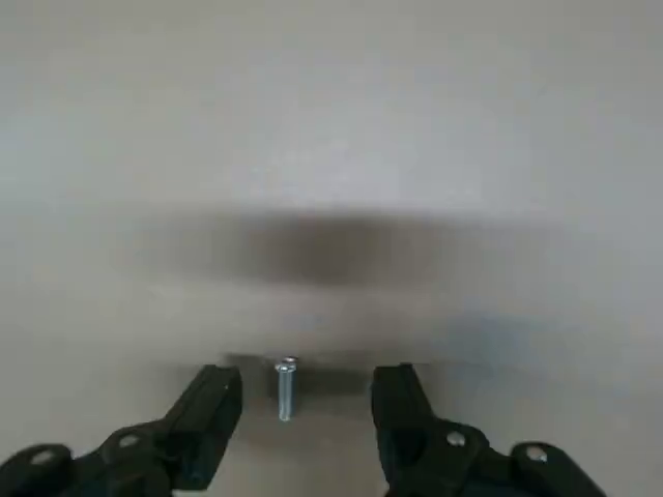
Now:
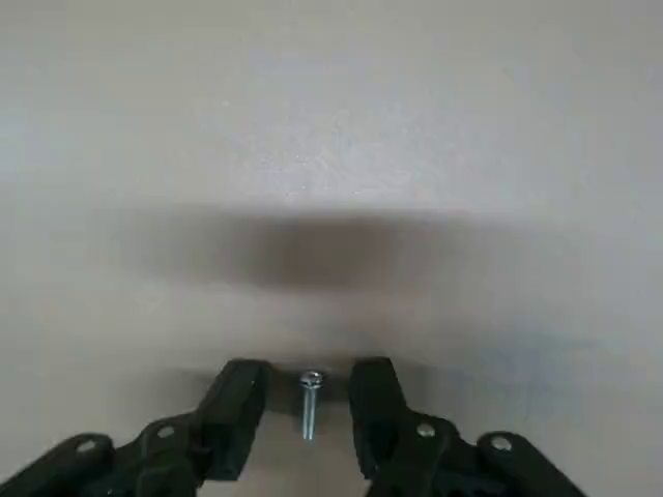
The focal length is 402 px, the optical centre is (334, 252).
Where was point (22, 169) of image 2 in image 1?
[11, 174]
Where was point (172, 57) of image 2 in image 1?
[146, 67]
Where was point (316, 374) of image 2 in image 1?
[291, 359]
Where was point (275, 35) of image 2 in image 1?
[239, 44]
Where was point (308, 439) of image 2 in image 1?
[286, 420]
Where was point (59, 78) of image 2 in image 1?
[42, 89]
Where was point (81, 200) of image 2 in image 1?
[66, 201]
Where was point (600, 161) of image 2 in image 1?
[546, 152]
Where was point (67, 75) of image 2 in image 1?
[50, 86]
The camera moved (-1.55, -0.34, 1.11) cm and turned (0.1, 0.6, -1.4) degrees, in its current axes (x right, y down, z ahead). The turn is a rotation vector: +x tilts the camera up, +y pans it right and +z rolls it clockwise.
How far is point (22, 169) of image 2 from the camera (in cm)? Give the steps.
Match in image 1: (11, 174)
Lens distortion: small
Corrected for the turn = (11, 174) rotated by (-0.1, -0.6, 1.4) degrees = (6, 166)
Shift in x = 6 - 22 = -16 px
Pixels from centre = 6 - 334 = -328 px
Depth = (focal length * move right - pixels from centre * move ahead) / shift = (402 * (-1.55) - (-328) * 1.11) / (-16) = (-623.1 - (-364.08)) / (-16) = -259.02 / (-16) = 16.2 cm
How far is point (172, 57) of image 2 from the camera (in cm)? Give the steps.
Match in image 1: (146, 67)
Lens distortion: small
Corrected for the turn = (146, 67) rotated by (-0.1, -0.6, 1.4) degrees = (146, 62)
Shift in x = 146 - 172 = -26 px
Pixels from centre = 146 - 334 = -188 px
Depth = (focal length * move right - pixels from centre * move ahead) / shift = (402 * (-1.55) - (-188) * 1.11) / (-26) = (-623.1 - (-208.68)) / (-26) = -414.42 / (-26) = 15.9 cm
